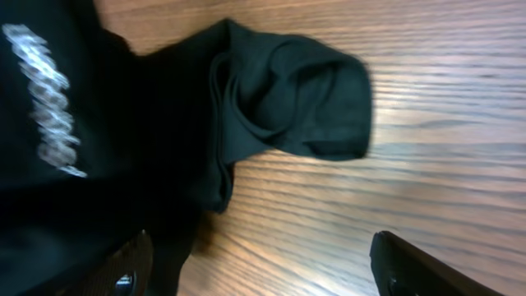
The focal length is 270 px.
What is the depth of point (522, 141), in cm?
13.9
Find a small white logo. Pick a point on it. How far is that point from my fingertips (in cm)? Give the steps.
Where the fingertips would meet: at (260, 244), depth ~ 9.5 cm
Small white logo: at (50, 81), depth ~ 12.7 cm
Forward = object depth - fingertip depth = 12.7 - 9.5 = 3.2 cm
Right of the fingertips ~ -10.1 cm
Down from the fingertips ~ -6.6 cm
Distance = sqrt(forward**2 + right**2 + down**2) = sqrt(3.2**2 + (-10.1)**2 + (-6.6)**2) = 12.5 cm
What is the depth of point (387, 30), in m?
0.17
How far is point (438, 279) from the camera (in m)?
0.06
